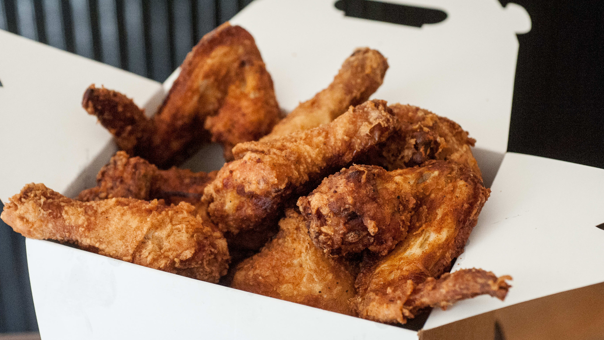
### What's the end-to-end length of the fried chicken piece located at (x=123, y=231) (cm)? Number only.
11

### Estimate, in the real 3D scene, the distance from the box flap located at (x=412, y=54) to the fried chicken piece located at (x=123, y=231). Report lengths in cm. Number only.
22

